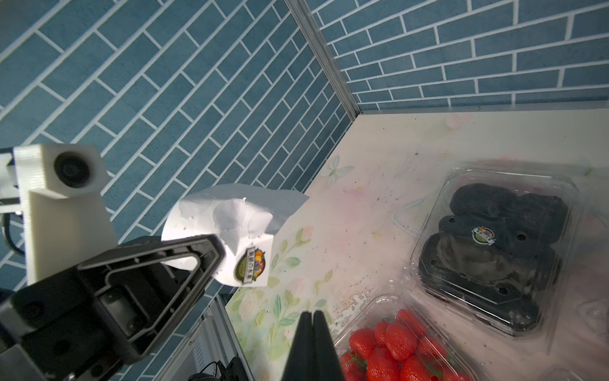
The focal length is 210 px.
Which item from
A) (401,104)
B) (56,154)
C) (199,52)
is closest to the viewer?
(56,154)

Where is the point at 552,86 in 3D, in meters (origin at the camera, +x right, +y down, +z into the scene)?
(0.450, -0.192, 0.394)

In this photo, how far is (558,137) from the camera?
36.2cm

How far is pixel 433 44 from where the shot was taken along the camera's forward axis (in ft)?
1.517

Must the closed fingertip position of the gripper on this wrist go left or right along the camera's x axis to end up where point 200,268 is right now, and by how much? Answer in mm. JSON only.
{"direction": "left", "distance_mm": 63}

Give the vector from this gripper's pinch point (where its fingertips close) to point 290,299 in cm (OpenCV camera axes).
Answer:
(-4.0, 16.8, 40.0)

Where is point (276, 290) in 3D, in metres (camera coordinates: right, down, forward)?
(-0.076, 0.215, 0.531)

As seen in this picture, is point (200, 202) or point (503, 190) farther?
point (503, 190)

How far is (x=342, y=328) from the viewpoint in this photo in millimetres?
398

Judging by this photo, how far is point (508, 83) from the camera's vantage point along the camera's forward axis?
434 millimetres

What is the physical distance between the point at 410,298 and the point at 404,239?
102 millimetres

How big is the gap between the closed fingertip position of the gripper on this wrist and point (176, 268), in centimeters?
9.2

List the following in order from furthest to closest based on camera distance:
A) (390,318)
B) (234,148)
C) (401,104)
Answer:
(401,104)
(234,148)
(390,318)

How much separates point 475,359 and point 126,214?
26.55 inches

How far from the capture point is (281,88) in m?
0.617

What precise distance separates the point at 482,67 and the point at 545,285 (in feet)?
1.367

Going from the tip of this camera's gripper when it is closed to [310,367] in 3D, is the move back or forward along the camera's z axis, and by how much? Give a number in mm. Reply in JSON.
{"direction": "back", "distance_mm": 31}

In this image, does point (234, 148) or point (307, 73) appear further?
point (307, 73)

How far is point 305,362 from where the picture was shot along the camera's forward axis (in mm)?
65

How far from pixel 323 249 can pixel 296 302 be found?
12.6 centimetres

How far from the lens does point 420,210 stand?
430mm

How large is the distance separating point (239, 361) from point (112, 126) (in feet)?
1.746

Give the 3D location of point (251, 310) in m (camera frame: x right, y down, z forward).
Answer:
(-0.142, 0.267, 0.545)

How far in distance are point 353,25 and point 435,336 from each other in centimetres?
63.8

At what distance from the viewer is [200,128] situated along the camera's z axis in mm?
521

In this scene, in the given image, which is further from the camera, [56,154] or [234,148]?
[234,148]

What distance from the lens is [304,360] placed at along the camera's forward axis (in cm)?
6.6
